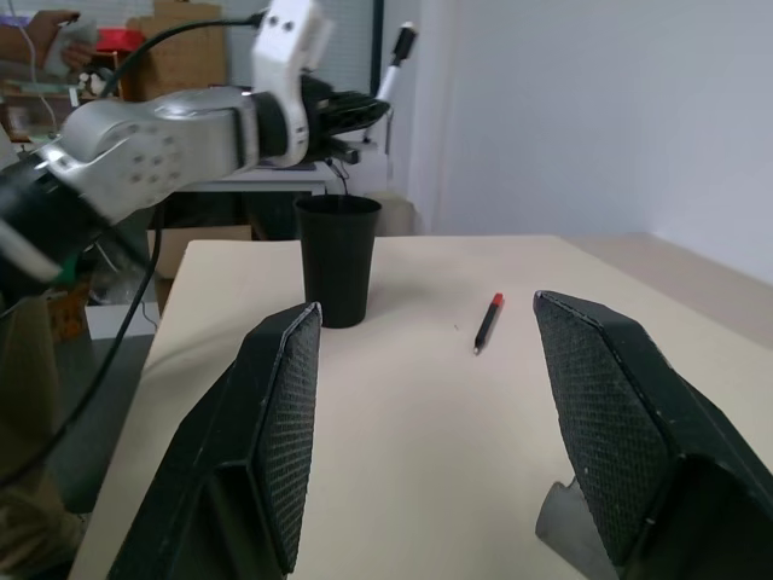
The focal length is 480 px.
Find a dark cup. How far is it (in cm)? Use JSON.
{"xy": [333, 286], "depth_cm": 43.8}
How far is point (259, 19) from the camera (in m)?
0.336
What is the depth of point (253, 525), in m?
0.063
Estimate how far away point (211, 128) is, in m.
0.310
